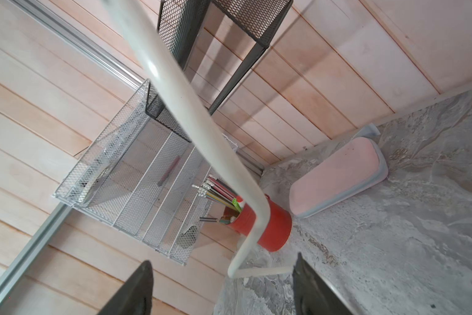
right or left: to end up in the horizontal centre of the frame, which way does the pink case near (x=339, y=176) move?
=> left
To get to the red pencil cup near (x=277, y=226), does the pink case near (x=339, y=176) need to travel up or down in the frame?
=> down
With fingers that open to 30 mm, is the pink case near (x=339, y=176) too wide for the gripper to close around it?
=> yes
